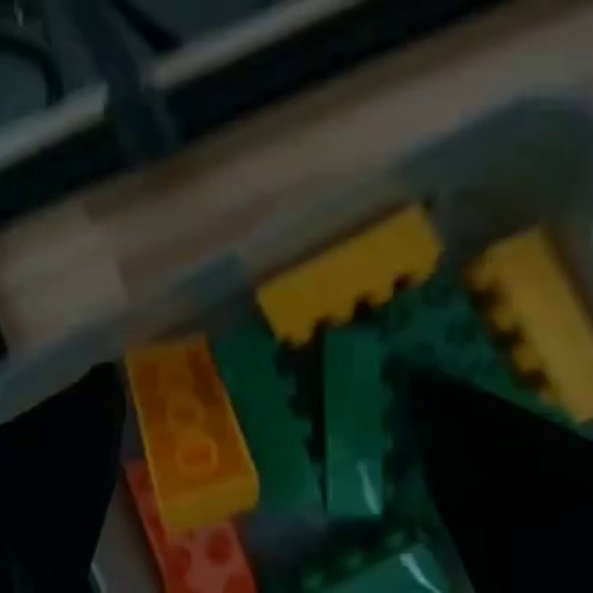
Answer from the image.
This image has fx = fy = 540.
[request] Suppose the image is rotated so its right edge becomes the top edge. Would the yellow brick at pixel (312, 295) be above or below the orange-yellow brick at pixel (201, 470)?
A. above B. below
[reply] A
[request] If the yellow brick at pixel (312, 295) tows the orange-yellow brick at pixel (201, 470) behind it, which way is the pair heading in the image, left or right?
A. left B. right
[reply] B
